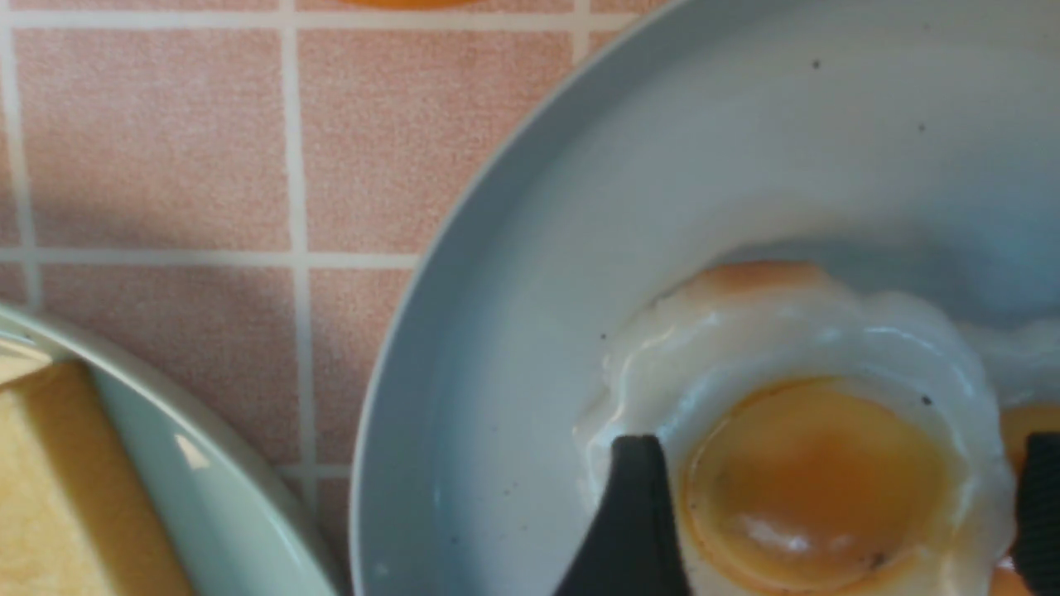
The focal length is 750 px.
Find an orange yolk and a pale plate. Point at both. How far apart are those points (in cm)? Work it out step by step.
Orange yolk: pixel (815, 487), depth ≈ 12.0 cm
Pale plate: pixel (830, 131), depth ≈ 12.4 cm
Difference in the image plane ≈ 5.8 cm
Depth difference = 12.4 - 12.0 = 0.4 cm
Straight-line distance = √(difference in the image plane² + depth difference²) = √(5.8² + 0.4²) = 5.8 cm
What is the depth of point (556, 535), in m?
0.141
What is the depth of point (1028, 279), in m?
0.128
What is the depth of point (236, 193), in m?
0.132
